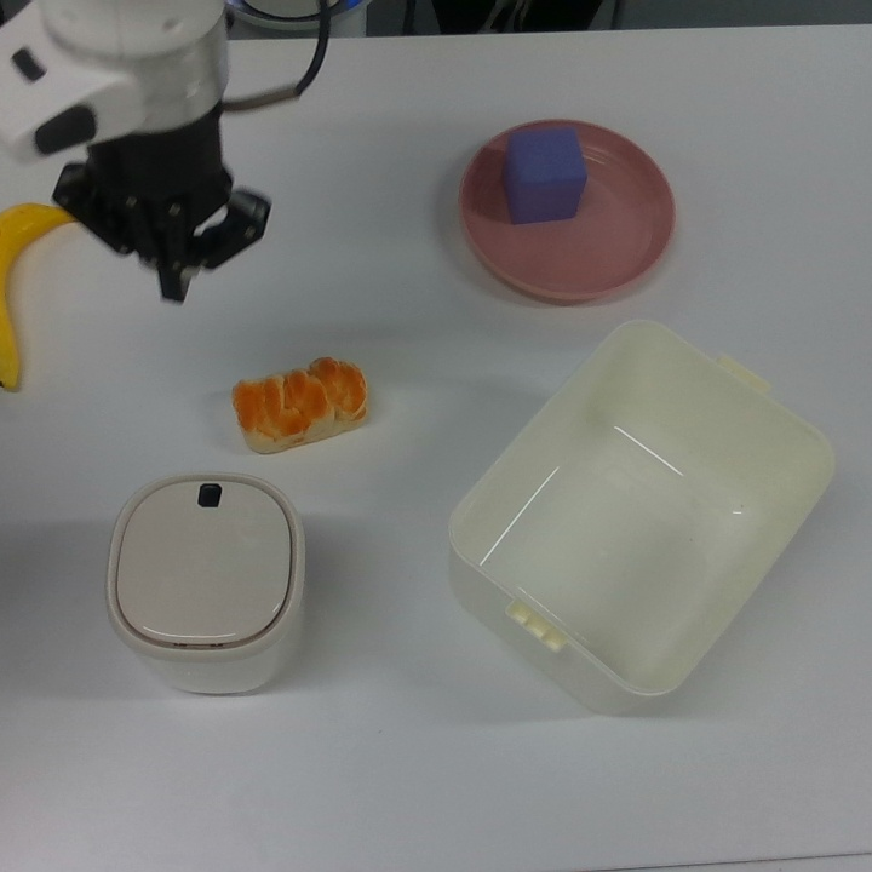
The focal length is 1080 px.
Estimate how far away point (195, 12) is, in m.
0.488
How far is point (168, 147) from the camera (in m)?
0.551
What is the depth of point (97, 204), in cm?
64.5
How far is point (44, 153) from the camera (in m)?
0.511
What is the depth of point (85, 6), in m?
0.472
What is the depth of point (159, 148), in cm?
54.9
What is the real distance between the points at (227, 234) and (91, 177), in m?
0.082
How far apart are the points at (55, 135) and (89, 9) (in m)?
0.061
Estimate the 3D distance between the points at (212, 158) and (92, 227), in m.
0.106
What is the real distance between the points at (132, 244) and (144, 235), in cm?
1.4
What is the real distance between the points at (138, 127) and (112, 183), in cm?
5.8
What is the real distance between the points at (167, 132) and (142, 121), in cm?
2.6
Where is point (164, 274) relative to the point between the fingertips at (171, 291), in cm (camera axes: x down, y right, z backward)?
-0.7, 0.1, 2.7
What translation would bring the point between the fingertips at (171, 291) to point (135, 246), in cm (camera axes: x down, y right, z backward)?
-2.1, -1.4, 4.6
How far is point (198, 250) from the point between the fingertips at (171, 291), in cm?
5.8
